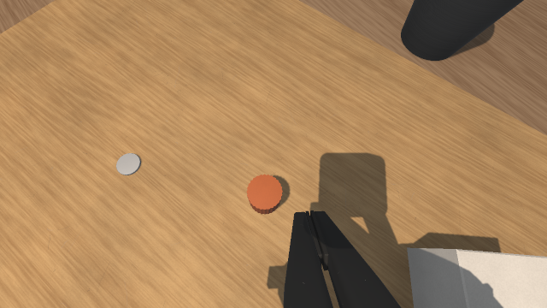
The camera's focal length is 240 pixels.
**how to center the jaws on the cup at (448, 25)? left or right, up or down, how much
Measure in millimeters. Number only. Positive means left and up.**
-132, 108

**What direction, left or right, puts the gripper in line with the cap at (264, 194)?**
left

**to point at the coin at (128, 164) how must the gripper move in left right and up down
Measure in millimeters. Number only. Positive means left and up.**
133, 1

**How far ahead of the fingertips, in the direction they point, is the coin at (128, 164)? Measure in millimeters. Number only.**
76

